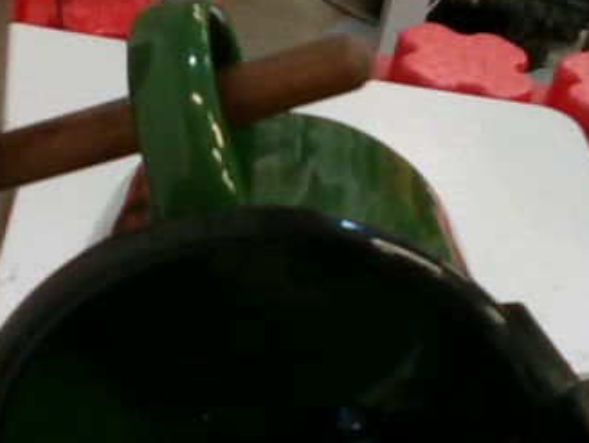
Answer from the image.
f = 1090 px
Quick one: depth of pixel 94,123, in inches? approximately 6.7 in
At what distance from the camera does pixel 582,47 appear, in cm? approximately 227.4 cm
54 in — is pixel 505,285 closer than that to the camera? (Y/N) Y
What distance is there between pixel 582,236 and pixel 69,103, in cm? approximately 34.4 cm
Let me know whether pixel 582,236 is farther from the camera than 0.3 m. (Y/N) Y
